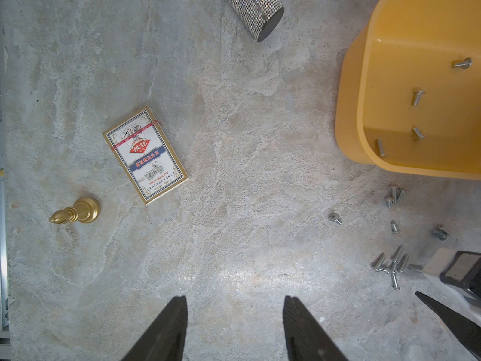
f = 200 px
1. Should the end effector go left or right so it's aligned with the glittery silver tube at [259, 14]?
From what I can see, right.
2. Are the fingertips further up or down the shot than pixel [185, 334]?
The fingertips are further up in the shot.
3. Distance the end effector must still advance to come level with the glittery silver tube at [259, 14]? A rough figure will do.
Still 19 centimeters.
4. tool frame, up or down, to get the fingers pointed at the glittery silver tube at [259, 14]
Move the gripper up.
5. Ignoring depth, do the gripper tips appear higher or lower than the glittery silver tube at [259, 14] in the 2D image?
In the 2D image, the gripper tips appear lower than the glittery silver tube at [259, 14].
